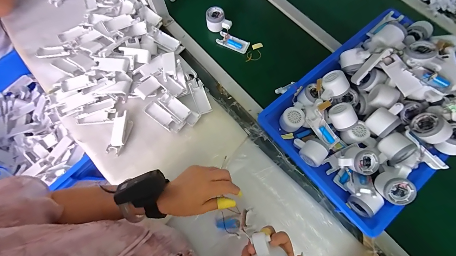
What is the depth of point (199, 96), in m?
0.602
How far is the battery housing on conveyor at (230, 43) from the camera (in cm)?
68.2
